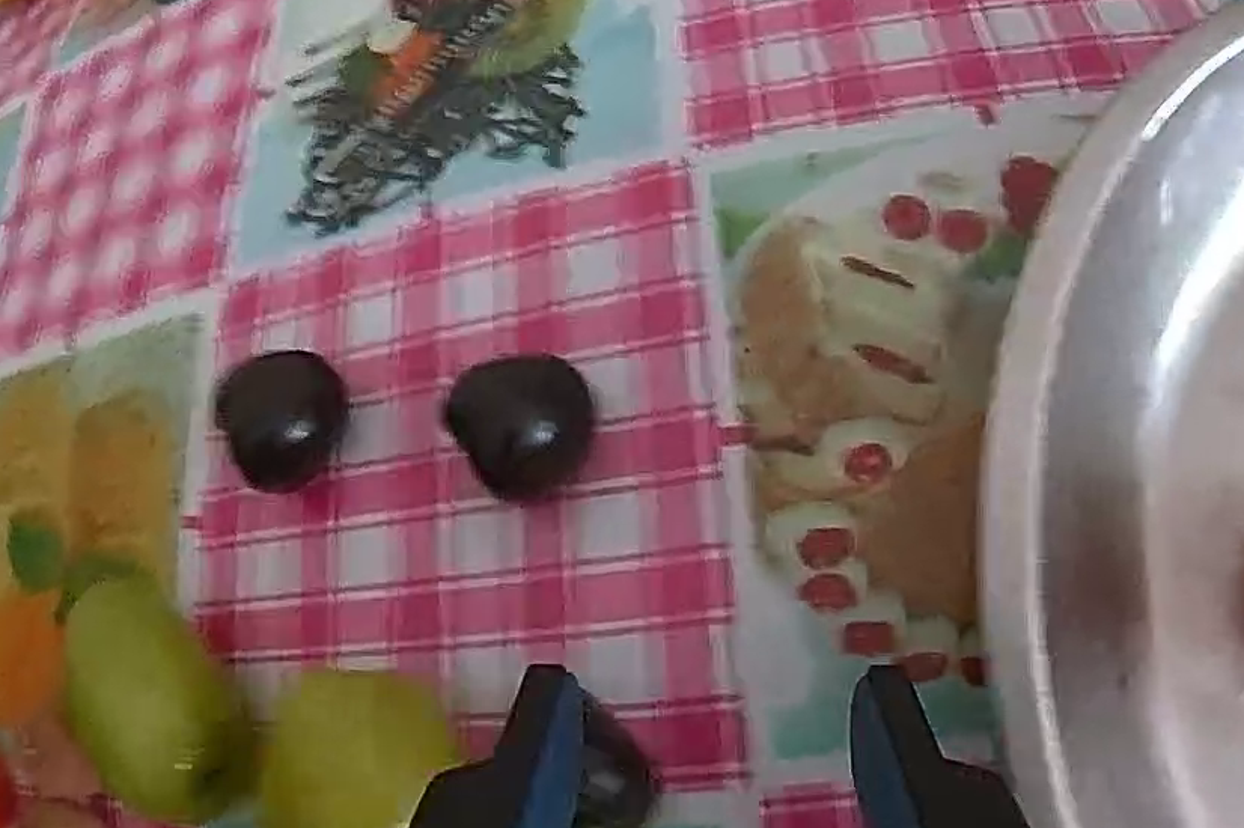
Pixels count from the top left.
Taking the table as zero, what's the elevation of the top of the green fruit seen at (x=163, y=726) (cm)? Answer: Its top is 3.2 centimetres up.
